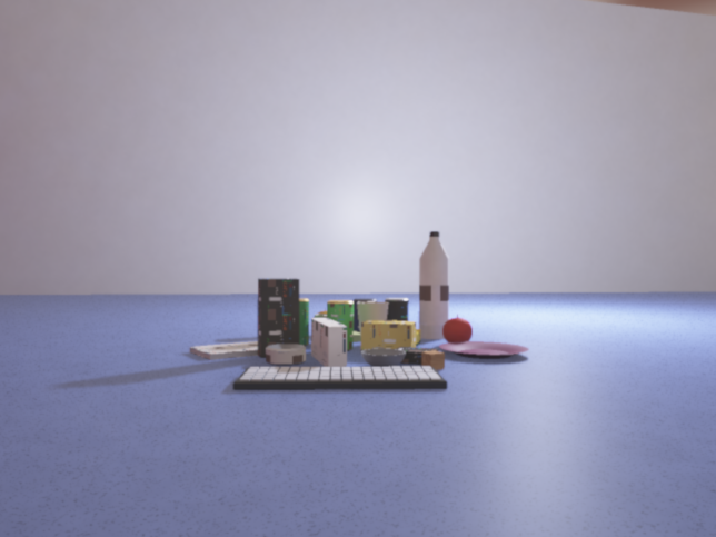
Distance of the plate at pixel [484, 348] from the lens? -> approx. 4.4 feet
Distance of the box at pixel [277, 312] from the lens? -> approx. 4.0 feet
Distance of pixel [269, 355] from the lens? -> approx. 3.7 feet
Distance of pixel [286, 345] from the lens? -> approx. 3.9 feet
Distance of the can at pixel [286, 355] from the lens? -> approx. 3.7 feet
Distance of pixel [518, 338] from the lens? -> approx. 5.2 feet
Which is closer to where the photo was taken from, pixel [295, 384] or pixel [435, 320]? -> pixel [295, 384]
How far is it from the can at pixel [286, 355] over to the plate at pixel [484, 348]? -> approx. 1.7 feet
